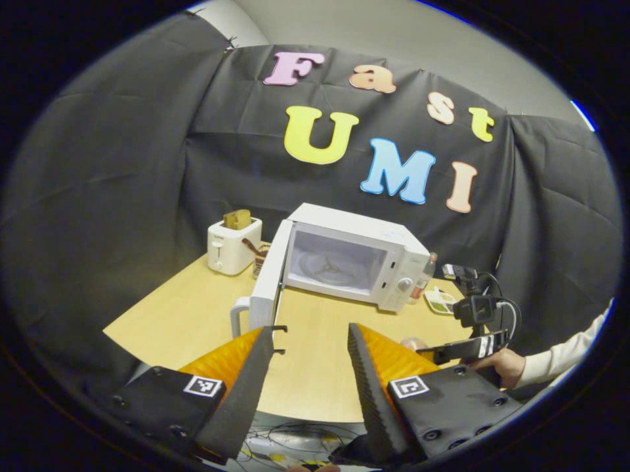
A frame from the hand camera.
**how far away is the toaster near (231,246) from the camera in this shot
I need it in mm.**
647 mm

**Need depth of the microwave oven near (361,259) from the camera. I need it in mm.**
759 mm

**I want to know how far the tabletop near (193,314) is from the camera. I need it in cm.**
45.8 cm

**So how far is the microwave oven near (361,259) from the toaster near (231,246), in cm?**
46.1 cm

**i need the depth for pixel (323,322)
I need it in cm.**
55.7 cm

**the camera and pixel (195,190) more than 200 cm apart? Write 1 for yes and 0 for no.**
0

